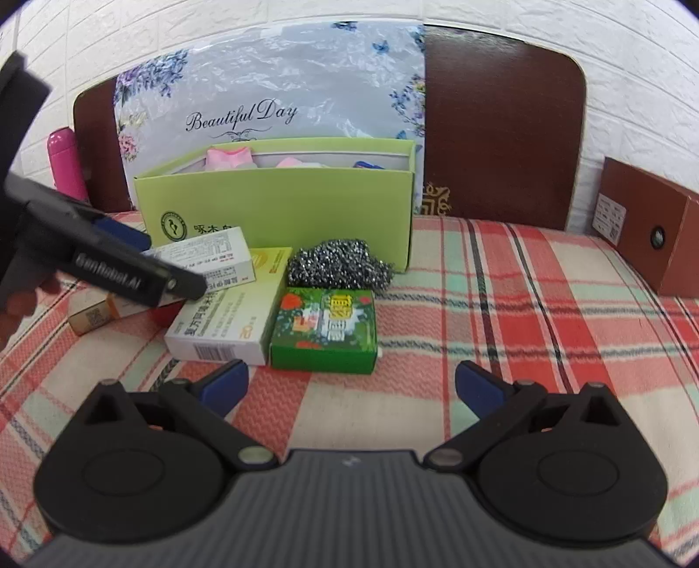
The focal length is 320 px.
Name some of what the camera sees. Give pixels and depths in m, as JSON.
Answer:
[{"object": "plaid bed", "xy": [524, 328], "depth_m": 0.215}]

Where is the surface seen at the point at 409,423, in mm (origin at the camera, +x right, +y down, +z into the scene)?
(31, 74, 158)

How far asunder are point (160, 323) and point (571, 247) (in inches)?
16.36

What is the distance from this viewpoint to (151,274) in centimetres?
13.5

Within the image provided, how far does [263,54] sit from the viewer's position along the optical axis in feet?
1.077

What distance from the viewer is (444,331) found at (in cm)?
21.8

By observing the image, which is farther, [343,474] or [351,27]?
[351,27]

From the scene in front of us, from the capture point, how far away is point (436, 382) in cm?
18.1

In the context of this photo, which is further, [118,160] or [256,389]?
[118,160]

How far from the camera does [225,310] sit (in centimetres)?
20.4

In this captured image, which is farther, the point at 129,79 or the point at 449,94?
the point at 129,79

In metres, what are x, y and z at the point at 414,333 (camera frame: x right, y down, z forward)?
(0.044, 0.034, 0.217)

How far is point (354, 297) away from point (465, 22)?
1.204ft

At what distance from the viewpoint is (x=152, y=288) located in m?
0.138

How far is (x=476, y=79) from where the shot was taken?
306 mm

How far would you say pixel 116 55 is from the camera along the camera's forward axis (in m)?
0.351

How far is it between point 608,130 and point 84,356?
0.642 meters

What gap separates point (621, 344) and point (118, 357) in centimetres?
38.5
